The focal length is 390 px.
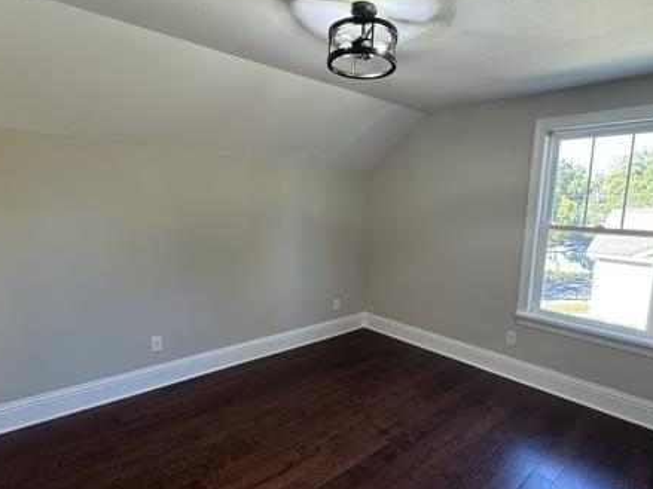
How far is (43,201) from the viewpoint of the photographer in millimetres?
2627

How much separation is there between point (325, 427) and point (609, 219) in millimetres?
2478

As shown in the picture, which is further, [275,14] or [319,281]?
[319,281]

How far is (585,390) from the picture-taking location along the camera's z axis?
8.98 ft

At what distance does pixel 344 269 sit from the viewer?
436 cm

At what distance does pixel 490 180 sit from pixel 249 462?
9.22ft

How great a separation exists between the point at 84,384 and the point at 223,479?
4.50ft

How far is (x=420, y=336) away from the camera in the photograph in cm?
396

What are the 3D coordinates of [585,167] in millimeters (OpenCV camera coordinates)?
(1943, -573, 2801)

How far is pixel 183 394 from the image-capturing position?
9.91ft

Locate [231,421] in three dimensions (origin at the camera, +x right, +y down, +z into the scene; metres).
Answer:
(-0.63, 1.20, 2.65)

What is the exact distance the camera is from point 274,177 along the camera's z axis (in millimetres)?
3662

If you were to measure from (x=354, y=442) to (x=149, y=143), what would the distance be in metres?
2.48

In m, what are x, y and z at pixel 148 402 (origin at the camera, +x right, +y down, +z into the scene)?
(-1.27, 1.15, 2.92)

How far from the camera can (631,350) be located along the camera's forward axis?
251cm

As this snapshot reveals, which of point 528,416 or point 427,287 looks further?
point 427,287

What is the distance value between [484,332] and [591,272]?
102cm

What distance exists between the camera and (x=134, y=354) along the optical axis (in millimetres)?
3035

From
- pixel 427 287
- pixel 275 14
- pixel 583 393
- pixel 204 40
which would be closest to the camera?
pixel 275 14

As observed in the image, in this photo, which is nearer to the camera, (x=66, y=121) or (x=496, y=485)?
(x=496, y=485)

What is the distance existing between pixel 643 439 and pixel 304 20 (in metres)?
3.21

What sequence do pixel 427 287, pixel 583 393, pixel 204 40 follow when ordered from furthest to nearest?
pixel 427 287 > pixel 583 393 > pixel 204 40

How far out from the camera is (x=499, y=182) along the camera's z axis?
326cm
